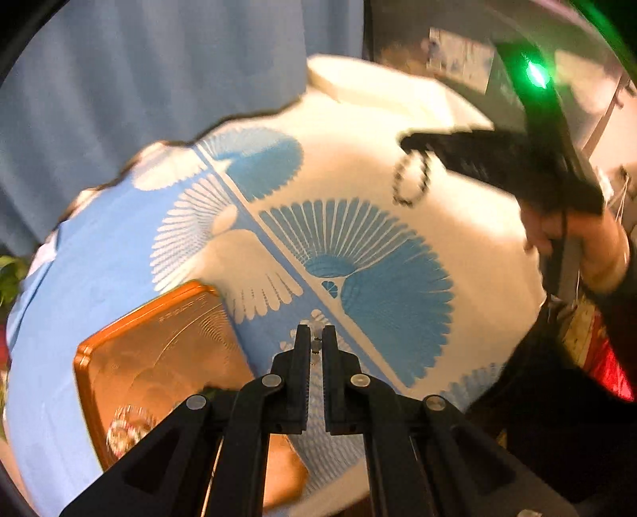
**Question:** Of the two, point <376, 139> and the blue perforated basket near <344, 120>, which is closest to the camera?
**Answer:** I don't see any blue perforated basket in this image.

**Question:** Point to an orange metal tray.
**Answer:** <160, 338>

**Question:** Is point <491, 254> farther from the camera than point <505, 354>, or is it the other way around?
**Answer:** Point <491, 254> is farther.

